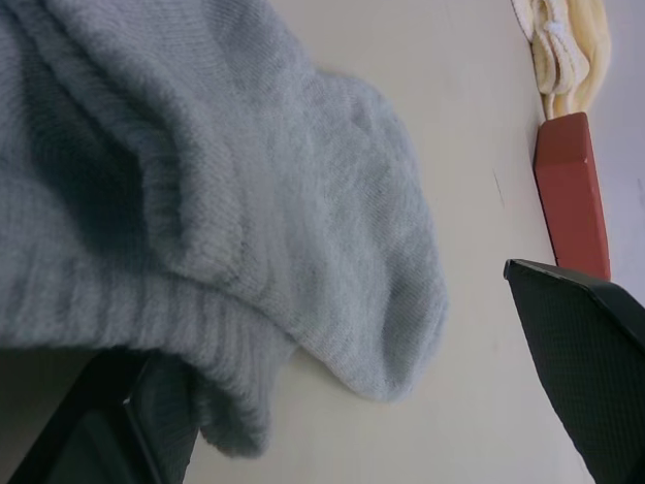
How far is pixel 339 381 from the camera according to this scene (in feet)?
0.400

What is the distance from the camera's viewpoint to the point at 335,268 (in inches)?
4.56

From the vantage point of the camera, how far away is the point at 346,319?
0.386 feet

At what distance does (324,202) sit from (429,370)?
87 mm

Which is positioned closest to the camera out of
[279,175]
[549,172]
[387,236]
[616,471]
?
[616,471]

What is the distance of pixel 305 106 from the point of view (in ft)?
0.378

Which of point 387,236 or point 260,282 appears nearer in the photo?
point 260,282

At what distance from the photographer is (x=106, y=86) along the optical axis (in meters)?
0.060

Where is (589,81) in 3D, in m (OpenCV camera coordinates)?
(0.347, -0.209, 0.520)

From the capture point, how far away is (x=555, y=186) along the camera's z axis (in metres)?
0.375

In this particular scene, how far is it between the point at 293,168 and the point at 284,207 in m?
0.014

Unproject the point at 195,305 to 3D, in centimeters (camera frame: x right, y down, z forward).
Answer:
(-2.0, 1.0, 6.3)

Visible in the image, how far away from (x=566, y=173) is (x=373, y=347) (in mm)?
328

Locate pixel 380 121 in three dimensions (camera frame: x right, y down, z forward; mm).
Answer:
(20, -42, 143)

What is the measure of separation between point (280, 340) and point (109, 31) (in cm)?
6.9

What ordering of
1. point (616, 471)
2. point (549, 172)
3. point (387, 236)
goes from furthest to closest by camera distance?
point (549, 172) → point (387, 236) → point (616, 471)

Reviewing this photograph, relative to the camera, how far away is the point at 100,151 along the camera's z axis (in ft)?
0.202

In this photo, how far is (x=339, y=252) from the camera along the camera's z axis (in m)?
0.121

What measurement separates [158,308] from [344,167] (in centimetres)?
8.1

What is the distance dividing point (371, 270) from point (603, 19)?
0.584 m

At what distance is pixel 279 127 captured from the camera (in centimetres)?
10.6

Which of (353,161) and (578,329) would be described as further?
(353,161)

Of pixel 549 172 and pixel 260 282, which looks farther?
pixel 549 172
